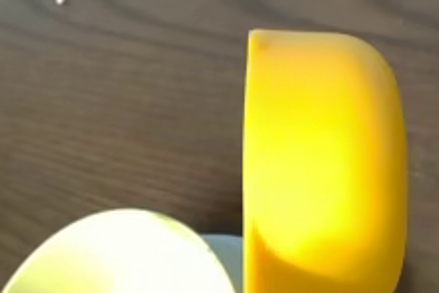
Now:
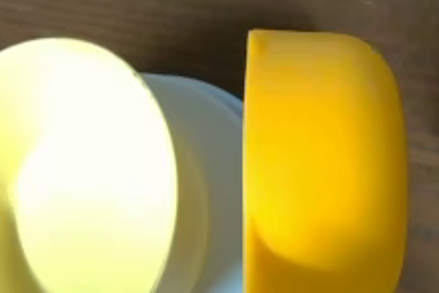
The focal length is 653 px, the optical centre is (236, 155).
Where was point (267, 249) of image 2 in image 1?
moved
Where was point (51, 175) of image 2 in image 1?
out of view
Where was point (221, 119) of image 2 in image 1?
hidden
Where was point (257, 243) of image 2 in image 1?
moved
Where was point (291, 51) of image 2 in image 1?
moved
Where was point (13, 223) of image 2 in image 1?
out of view
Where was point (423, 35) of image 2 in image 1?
out of view
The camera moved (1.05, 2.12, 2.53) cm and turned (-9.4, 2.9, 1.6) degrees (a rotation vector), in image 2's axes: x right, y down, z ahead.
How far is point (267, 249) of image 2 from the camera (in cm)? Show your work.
Match in image 1: it moved, so can't triangulate
Estimated depth ≈ 11.7 cm
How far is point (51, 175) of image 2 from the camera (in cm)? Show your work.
Match in image 1: out of view, so can't triangulate
Estimated depth ≈ 25.5 cm
